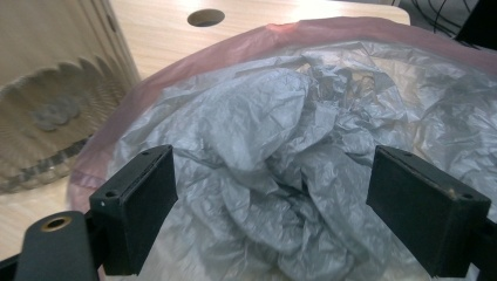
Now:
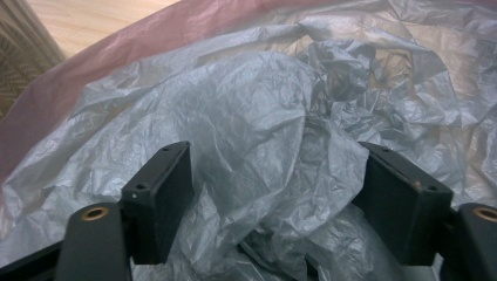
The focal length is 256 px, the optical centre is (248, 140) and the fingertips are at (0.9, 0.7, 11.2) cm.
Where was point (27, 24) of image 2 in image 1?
[121, 56]
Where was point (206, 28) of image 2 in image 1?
[240, 57]
